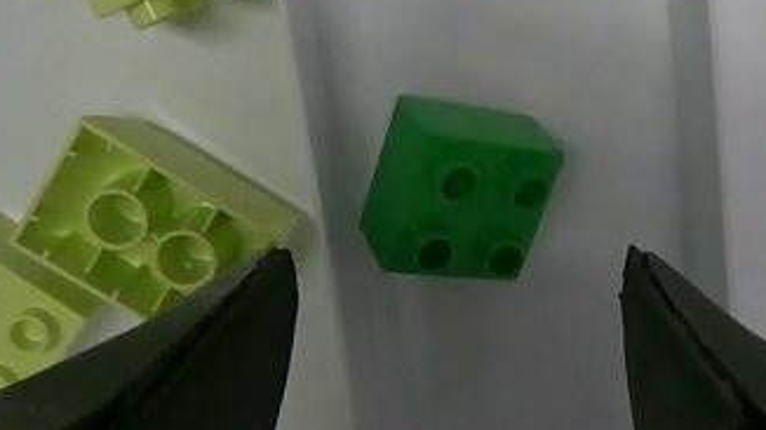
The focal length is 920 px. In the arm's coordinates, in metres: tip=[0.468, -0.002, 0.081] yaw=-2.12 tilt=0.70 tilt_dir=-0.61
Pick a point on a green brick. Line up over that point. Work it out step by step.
Green brick: pixel (461, 189)
Where the gripper would land: (456, 215)
Gap right in the image ≈ 0.001 m
Gap up in the image ≈ 0.005 m
Image right, in the arm's axes = (cos(yaw), sin(yaw)) = (cos(-2.12), sin(-2.12)) = (-0.522, -0.853)
Image up, in the arm's axes = (-sin(yaw), cos(yaw)) = (0.853, -0.522)
Move = gap right × image right + gap up × image up = 0.001 × (-0.522, -0.853) + 0.005 × (0.853, -0.522) = (0.004, -0.003) m
Target = tip + move = (0.468, -0.002) + (0.004, -0.003) = (0.472, -0.005) m
Distance to move = √(0.004² + (-0.003)²) = 0.005 m
Lined up already (within 0.02 m)? 0.005 < 0.02, so yes
